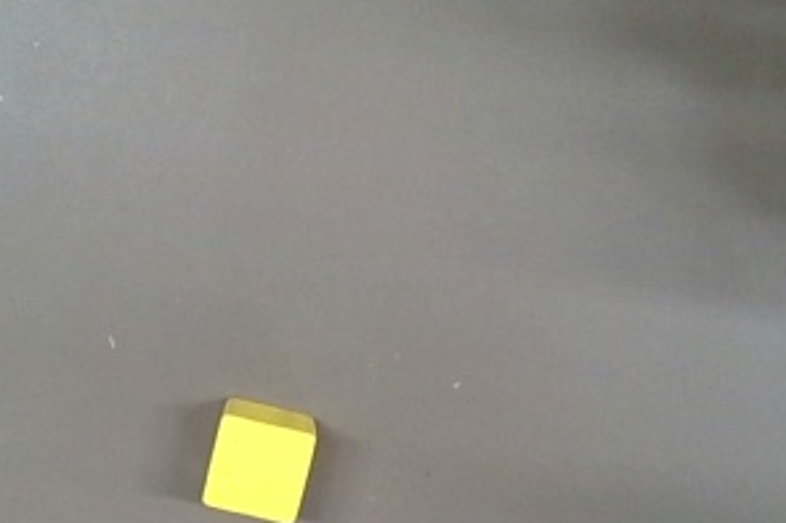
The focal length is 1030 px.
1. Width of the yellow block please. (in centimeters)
about 4.9 centimetres
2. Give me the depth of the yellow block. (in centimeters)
about 53.3 centimetres
